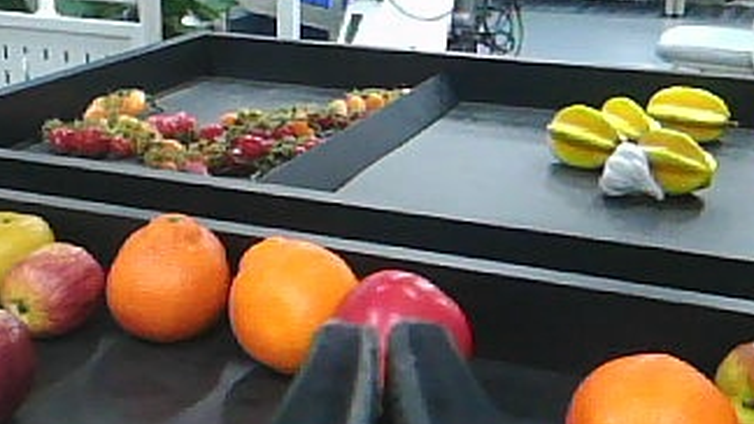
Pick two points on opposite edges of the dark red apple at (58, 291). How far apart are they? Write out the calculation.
True span ≈ 6.9 cm
Edge pixels: (23, 256), (87, 320)
Span in pixels = √((87 − 23)² + (320 − 256)²) = 91 px
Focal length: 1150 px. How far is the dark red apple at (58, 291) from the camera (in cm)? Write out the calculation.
Distance from the camera = focal length × true span ÷ span in pixels = 1150 × 6.9 ÷ 91 = 87.2 cm
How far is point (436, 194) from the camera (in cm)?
125.2
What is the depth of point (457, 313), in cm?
76.2
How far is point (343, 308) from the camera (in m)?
0.771
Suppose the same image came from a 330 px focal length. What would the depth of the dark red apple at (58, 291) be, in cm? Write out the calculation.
Distance from the camera = focal length × true span ÷ span in pixels = 330 × 6.9 ÷ 91 = 25.0 cm
